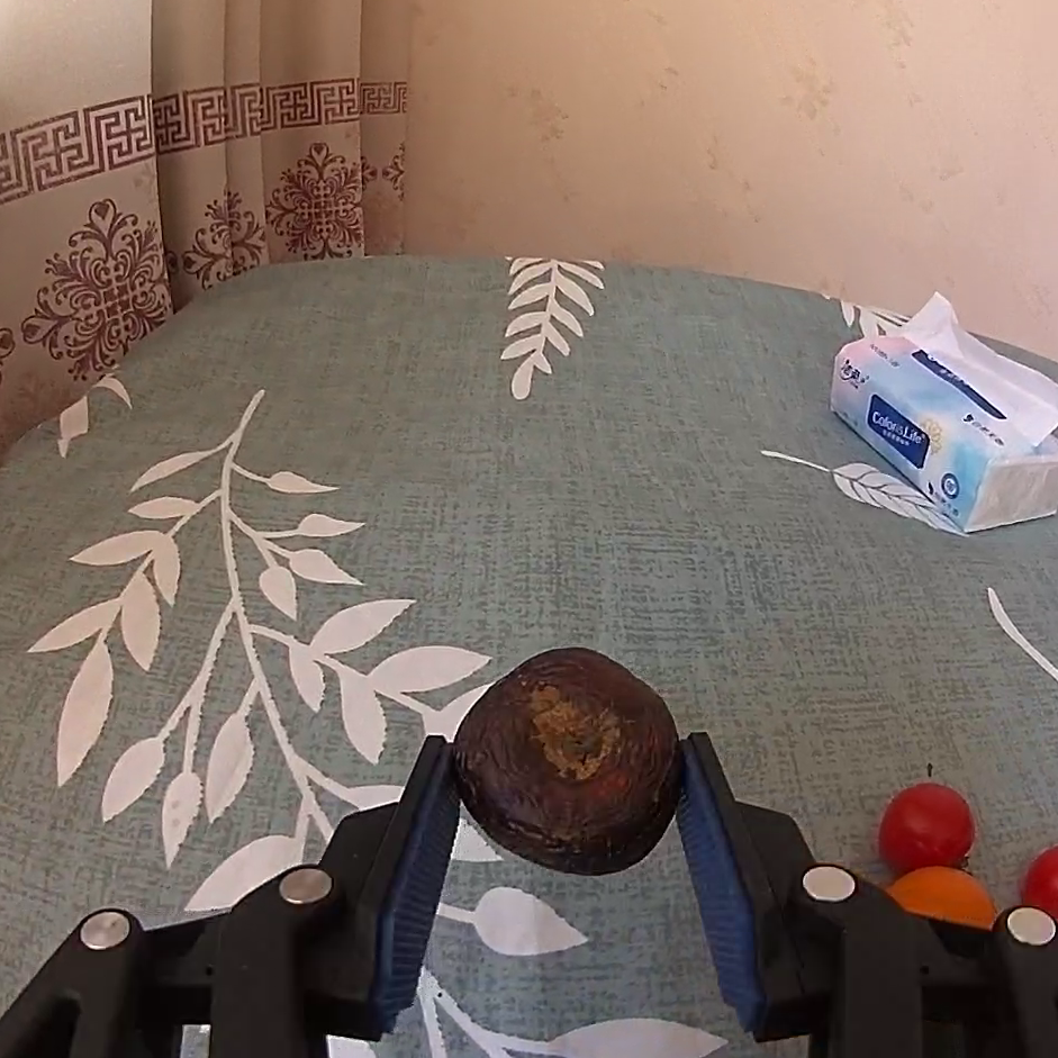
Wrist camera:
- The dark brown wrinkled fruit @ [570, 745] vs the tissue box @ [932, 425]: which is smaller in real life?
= dark brown wrinkled fruit
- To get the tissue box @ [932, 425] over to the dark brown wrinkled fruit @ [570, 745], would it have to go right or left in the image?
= left
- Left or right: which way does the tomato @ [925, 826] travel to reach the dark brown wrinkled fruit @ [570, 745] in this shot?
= left
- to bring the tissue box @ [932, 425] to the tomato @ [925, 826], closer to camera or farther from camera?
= closer
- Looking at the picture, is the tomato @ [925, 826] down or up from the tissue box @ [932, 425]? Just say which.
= down
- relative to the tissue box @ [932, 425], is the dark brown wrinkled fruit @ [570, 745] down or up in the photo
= down
